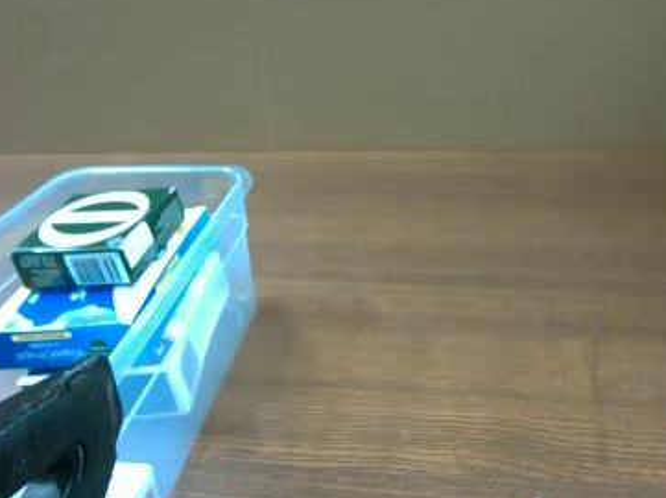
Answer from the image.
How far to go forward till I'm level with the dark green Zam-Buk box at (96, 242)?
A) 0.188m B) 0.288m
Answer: A) 0.188m
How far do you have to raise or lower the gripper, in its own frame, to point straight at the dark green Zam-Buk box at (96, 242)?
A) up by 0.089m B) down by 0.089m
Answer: B) down by 0.089m
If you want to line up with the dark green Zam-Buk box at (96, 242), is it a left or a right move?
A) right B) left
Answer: B) left
